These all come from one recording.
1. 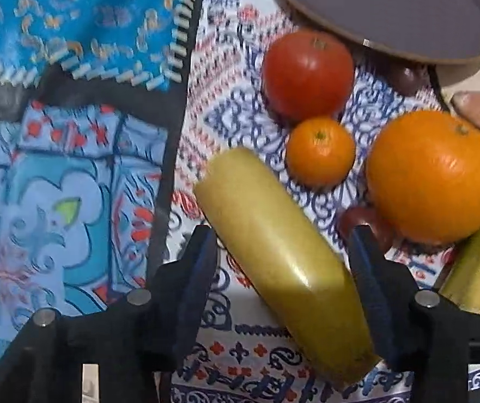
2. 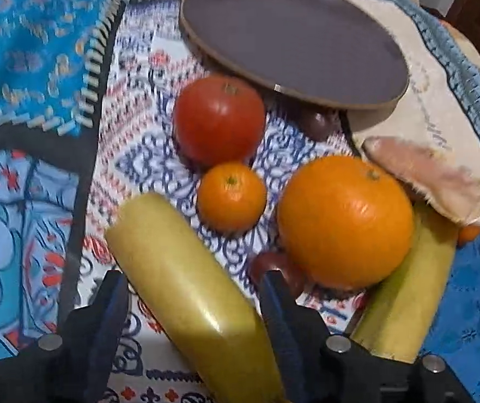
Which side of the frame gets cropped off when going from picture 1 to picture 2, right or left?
left
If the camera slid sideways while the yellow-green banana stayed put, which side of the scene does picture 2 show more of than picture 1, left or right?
right
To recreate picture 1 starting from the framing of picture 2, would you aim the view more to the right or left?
left
